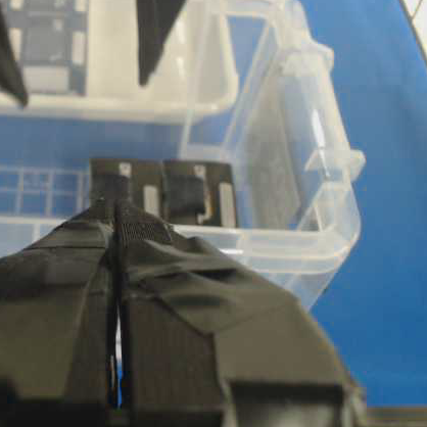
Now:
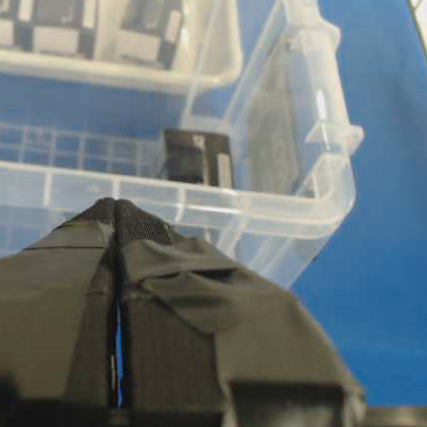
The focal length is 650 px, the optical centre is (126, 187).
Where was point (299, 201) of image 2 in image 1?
[302, 236]
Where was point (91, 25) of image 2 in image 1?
[81, 61]
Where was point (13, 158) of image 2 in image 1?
[9, 204]
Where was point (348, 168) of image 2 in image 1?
[351, 195]
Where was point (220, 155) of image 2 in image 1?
[221, 185]
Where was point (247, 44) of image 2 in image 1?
[241, 69]
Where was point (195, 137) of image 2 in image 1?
[195, 167]
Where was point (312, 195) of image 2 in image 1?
[315, 227]
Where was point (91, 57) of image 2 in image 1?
[83, 93]
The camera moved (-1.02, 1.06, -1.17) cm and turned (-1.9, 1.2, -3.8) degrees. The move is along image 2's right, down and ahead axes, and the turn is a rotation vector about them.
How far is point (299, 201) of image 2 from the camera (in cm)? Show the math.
Match in image 1: (302, 236)
Lens distortion: small
With the camera's turn undone = (302, 236) rotated by (1.9, -1.2, 3.8) degrees = (284, 225)
Parallax in y = 225 - 201 = 24 px
Pixels from centre = 225 - 187 = 38 px
Depth = (focal length · move down - pixels from centre · move ahead) / parallax = (650 · 1.06 - 38 · (-1.17)) / 24 = (689 - (-44.46)) / 24 = 733.46 / 24 = 30.6 cm
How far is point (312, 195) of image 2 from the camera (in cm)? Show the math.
Match in image 1: (315, 227)
Lens distortion: small
With the camera's turn undone = (315, 227) rotated by (1.9, -1.2, 3.8) degrees = (298, 217)
Parallax in y = 217 - 195 = 22 px
Pixels from centre = 217 - 187 = 30 px
Depth = (focal length · move down - pixels from centre · move ahead) / parallax = (650 · 1.06 - 30 · (-1.17)) / 22 = (689 - (-35.1)) / 22 = 724.1 / 22 = 32.9 cm
